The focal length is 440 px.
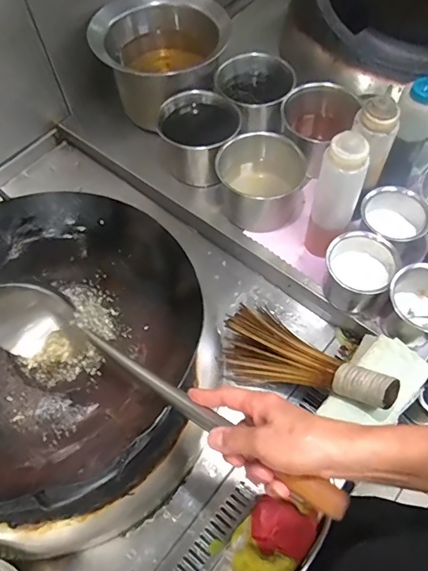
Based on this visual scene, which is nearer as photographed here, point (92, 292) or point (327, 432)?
point (327, 432)

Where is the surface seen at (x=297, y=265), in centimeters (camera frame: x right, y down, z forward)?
(15.2, -3.4, 78.2)

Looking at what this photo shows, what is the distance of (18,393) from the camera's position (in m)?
0.62

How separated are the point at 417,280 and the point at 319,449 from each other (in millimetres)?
444

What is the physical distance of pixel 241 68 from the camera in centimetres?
92.3

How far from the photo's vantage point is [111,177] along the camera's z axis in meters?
0.97

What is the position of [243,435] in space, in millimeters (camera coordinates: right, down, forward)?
(29, 144, 408)

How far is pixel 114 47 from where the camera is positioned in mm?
933

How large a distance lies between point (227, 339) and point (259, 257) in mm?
169

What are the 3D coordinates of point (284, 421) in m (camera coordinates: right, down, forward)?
(0.066, 0.125, 0.392)

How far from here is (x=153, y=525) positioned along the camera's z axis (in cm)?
64.8

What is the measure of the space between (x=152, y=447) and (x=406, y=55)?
932mm

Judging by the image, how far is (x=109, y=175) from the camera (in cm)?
97.5

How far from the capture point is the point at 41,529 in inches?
22.66

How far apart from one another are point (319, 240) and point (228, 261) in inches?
7.35

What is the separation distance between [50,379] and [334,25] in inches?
36.68

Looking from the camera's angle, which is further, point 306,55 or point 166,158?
point 306,55

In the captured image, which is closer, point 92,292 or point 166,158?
point 92,292

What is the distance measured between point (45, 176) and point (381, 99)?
2.296 ft

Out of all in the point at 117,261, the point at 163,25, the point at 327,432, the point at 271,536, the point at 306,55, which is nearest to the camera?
the point at 327,432

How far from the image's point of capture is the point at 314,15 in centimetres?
102.1

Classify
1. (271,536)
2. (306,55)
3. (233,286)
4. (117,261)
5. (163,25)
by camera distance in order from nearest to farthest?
(271,536) → (117,261) → (233,286) → (163,25) → (306,55)

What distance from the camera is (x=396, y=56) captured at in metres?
0.95
